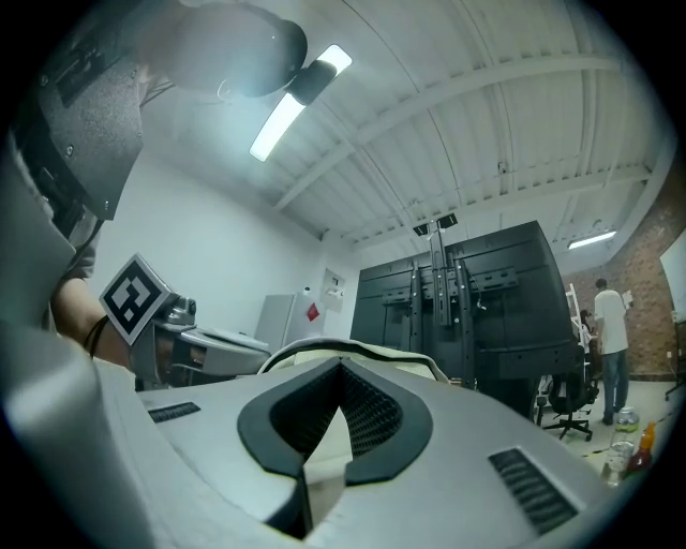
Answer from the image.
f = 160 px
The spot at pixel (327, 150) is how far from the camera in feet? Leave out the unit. 5.2
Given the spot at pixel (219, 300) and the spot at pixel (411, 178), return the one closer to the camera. spot at pixel (219, 300)
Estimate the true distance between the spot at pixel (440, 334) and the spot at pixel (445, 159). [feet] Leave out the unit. 6.2
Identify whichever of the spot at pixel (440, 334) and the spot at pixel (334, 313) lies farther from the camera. spot at pixel (334, 313)
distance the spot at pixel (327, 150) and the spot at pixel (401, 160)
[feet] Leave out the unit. 2.8
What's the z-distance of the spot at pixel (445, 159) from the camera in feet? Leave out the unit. 4.6
